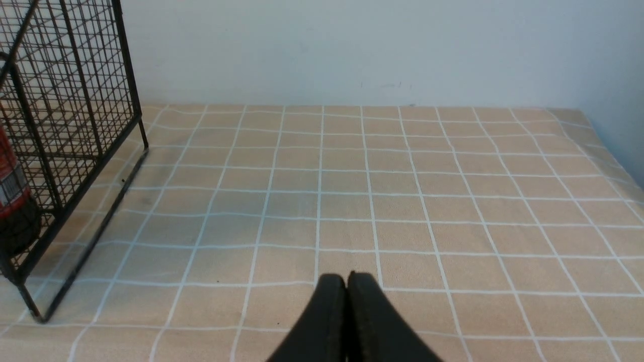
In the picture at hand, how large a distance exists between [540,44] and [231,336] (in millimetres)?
465

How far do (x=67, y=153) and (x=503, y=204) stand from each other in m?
0.42

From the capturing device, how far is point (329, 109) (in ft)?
1.83

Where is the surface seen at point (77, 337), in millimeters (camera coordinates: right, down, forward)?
(-156, 91, 282)

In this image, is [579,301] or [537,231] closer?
[579,301]

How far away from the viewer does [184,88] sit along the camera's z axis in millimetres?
561

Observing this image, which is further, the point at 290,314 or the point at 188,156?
the point at 188,156

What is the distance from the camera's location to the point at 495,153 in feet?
1.57

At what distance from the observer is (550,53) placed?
532 mm

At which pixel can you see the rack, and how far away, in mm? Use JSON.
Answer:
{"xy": [126, 61], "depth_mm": 432}

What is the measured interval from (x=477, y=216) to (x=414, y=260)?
82mm

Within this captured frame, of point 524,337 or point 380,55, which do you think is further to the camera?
point 380,55

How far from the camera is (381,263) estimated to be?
1.121ft

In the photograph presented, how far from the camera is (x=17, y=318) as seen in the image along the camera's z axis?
0.29 metres

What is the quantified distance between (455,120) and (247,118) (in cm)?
24.5

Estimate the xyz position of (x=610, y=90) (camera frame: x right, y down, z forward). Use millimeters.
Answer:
(339, -120, 557)

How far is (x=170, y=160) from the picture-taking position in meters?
0.46

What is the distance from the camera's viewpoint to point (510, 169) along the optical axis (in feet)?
1.49
